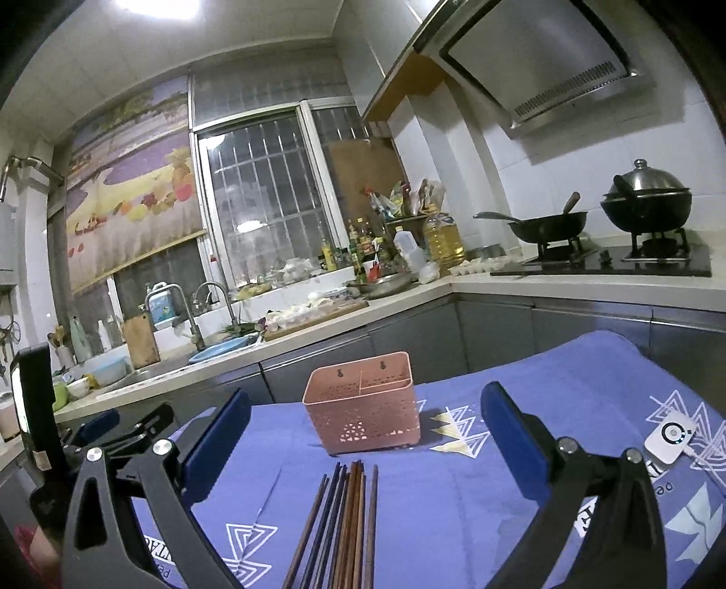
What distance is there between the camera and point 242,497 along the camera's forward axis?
0.33 meters

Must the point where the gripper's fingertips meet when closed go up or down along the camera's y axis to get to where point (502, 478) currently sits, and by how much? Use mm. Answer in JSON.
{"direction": "down", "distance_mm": 166}

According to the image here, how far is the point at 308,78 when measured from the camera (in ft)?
4.64

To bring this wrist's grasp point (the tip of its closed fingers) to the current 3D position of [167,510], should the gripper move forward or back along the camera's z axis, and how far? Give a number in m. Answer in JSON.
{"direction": "back", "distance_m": 0.087}

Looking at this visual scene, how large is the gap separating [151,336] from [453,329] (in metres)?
1.46

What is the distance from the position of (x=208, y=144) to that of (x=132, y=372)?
1428 millimetres

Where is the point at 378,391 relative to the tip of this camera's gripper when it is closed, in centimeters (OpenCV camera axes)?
(1.9, 8.6, 28.3)

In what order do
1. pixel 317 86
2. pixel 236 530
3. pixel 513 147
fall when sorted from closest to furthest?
pixel 236 530 < pixel 513 147 < pixel 317 86

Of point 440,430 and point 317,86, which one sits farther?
point 317,86

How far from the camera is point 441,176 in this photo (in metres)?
1.28

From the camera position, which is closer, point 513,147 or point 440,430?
point 440,430

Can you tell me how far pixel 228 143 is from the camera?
1.41m

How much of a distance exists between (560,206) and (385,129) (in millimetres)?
1220

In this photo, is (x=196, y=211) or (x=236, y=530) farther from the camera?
(x=196, y=211)

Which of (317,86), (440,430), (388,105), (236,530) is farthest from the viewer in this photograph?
(317,86)

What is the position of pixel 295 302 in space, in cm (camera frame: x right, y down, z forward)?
(-35.1, -4.1, 137.8)

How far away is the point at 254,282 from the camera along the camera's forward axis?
145.1 cm

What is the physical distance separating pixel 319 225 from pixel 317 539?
1.62m

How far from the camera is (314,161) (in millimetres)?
1465

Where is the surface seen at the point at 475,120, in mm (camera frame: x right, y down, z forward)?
(575, -994, 1126)

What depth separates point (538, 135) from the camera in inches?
33.86

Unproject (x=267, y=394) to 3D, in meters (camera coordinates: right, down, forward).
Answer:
(-0.325, 0.280, 0.859)

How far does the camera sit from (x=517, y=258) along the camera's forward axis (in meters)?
1.05

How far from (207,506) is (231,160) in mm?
1793

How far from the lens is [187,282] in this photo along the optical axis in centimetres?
129.7

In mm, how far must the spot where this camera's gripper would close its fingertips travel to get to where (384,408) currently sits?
267

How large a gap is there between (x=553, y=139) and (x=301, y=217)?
4.706ft
